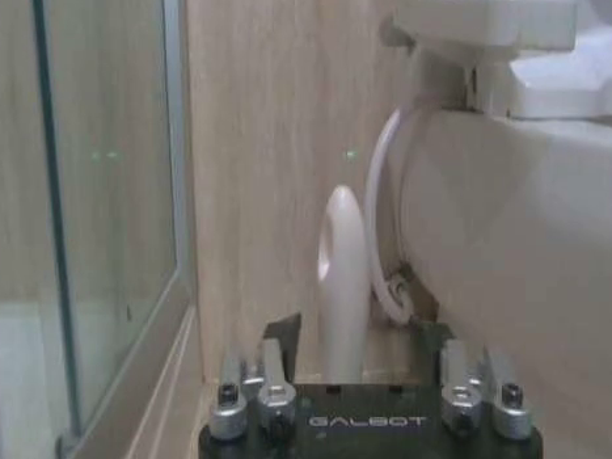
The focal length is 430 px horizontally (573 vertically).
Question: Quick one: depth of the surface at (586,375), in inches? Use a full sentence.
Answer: In this image, the depth of the surface at (586,375) is roughly 12.5in.

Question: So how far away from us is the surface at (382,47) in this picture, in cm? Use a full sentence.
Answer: Measured from the camera, the surface at (382,47) is 72.4cm away.

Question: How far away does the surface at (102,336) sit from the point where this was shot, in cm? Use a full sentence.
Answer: From the viewpoint of this photo, the surface at (102,336) is 48.0cm away.

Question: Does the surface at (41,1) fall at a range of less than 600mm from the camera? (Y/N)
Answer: Y

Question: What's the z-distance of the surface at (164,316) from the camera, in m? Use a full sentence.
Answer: The surface at (164,316) lies at roughly 0.663m from the camera.

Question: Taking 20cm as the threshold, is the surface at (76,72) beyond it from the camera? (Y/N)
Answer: Y

